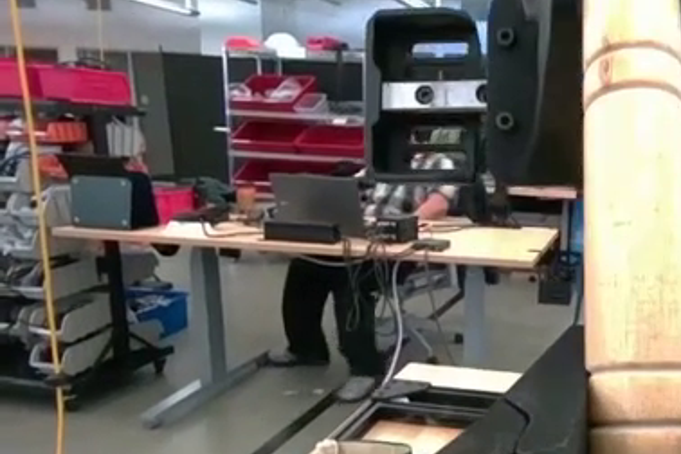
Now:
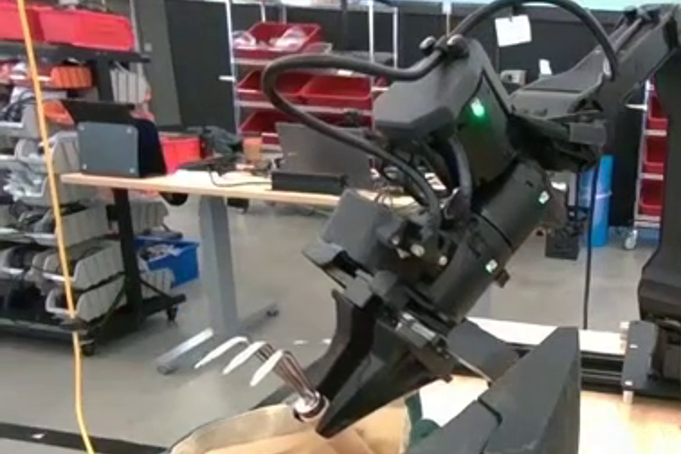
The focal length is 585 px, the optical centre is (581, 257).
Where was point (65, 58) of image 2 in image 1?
[62, 113]
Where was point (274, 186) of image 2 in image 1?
[267, 236]
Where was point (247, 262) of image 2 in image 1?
[238, 311]
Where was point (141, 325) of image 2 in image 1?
[128, 378]
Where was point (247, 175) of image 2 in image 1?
[240, 225]
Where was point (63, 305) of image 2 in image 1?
[48, 359]
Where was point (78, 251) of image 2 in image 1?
[66, 304]
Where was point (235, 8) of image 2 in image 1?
[231, 61]
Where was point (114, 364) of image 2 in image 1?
[98, 420]
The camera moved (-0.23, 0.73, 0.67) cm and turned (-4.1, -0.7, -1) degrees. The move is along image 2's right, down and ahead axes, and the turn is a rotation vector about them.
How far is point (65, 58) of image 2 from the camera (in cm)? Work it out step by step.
Match in image 1: (62, 113)
Lens distortion: too large to triangulate
Estimated depth ≈ 217.5 cm
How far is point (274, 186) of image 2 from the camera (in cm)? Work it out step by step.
Match in image 1: (267, 236)
Lens distortion: small
Corrected for the turn = (267, 236) rotated by (4.1, 0.7, 1) degrees = (275, 189)
Parallax in y = 189 - 186 = 3 px, too small to triangulate
Estimated depth ≈ 209.5 cm
